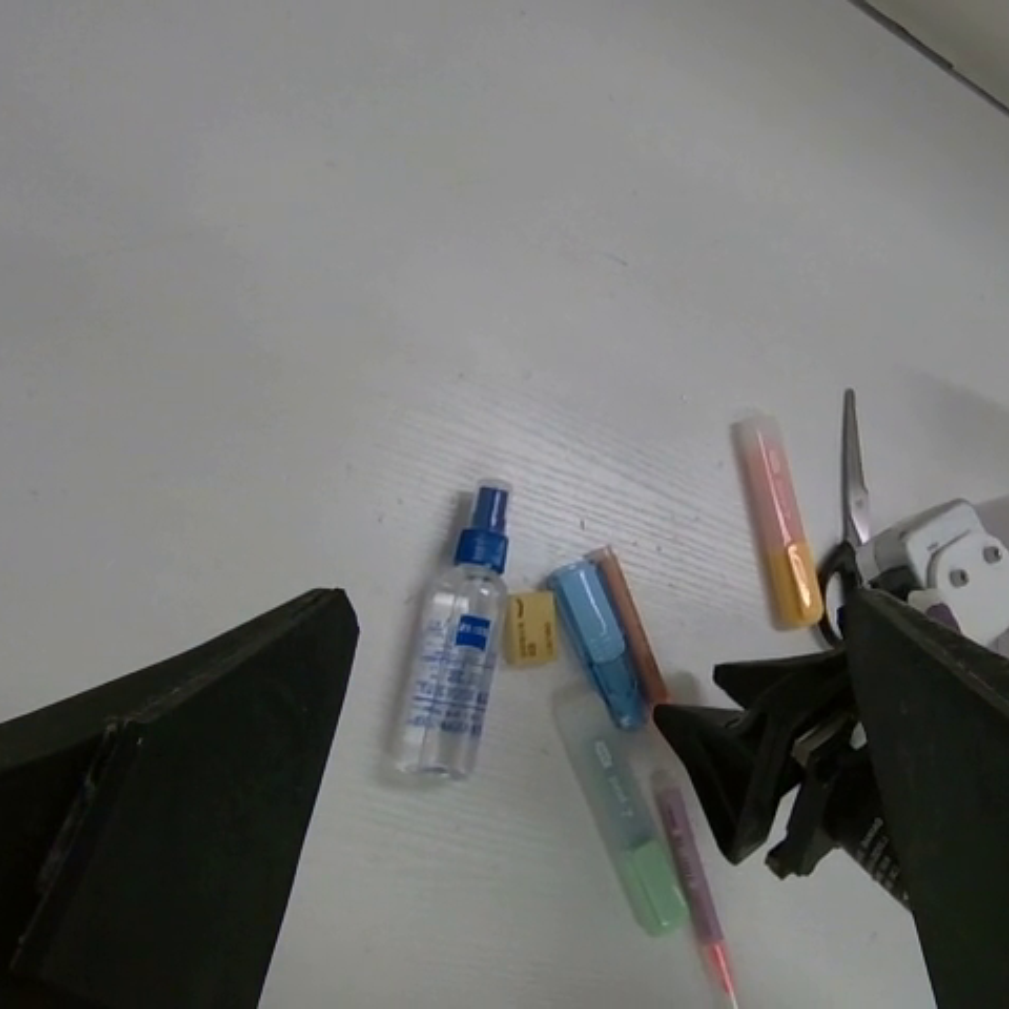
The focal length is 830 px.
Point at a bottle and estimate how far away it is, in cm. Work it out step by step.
Location: (440, 730)
Opposite edges: (430, 776), (489, 482)
Size in pixels = √((489 - 430)² + (776 - 482)²) = 300 px
Physical size ≈ 12.9 cm
Distance = focal length · physical size / size in pixels = 830 · 12.9 / 300 = 35.7 cm
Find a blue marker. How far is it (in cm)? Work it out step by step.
Location: (579, 589)
Opposite edges: (569, 566), (633, 731)
Size in pixels = √((633 - 569)² + (731 - 566)²) = 177 px
Physical size ≈ 8.5 cm
Distance = focal length · physical size / size in pixels = 830 · 8.5 / 177 = 39.9 cm
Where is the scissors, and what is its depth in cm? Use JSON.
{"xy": [856, 505], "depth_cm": 48.3}
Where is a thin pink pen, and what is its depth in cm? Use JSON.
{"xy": [669, 793], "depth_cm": 40.0}
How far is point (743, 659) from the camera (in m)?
0.43
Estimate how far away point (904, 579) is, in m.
0.25
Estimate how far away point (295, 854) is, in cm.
12.4
